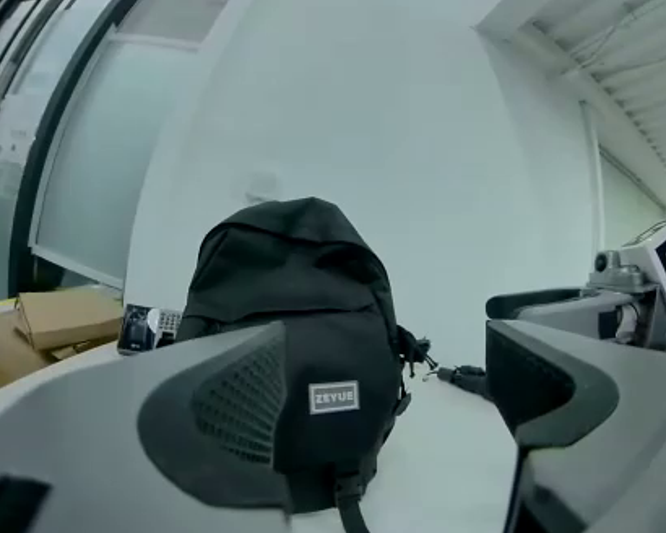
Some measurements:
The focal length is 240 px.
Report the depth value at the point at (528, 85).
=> Roughly 86.7 centimeters.
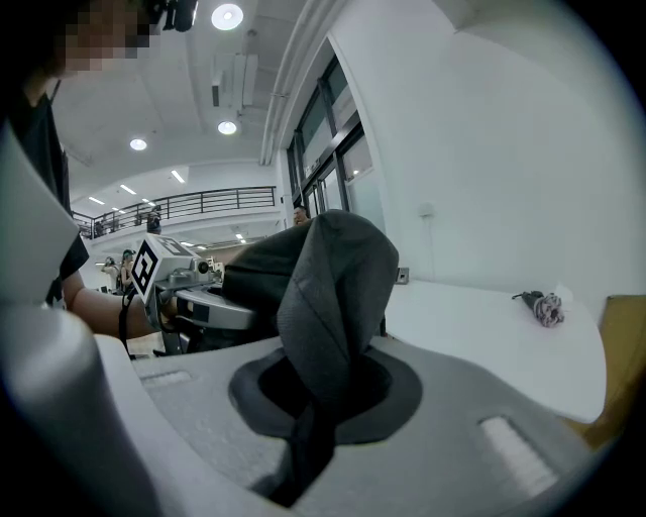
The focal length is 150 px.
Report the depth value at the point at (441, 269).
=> Roughly 87.0 centimeters.
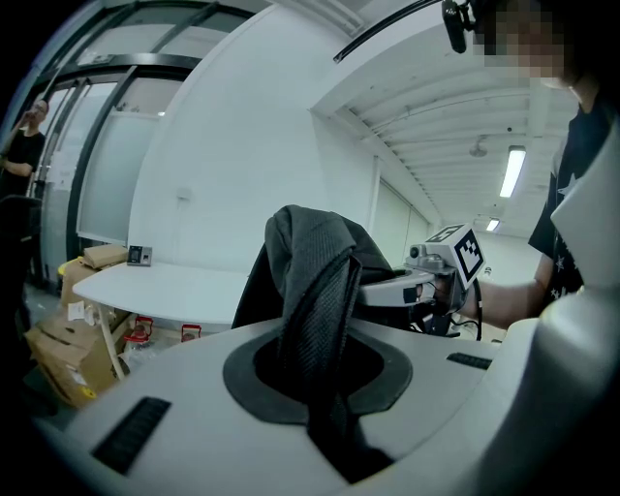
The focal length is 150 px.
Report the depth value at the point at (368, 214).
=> Roughly 185.8 centimeters.
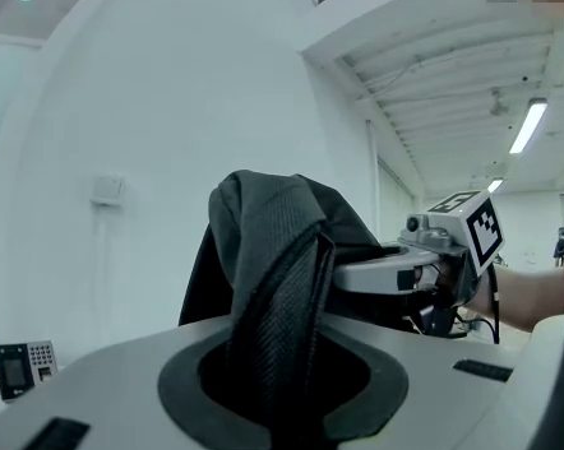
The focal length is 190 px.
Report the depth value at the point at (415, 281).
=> Roughly 17.0 centimeters.
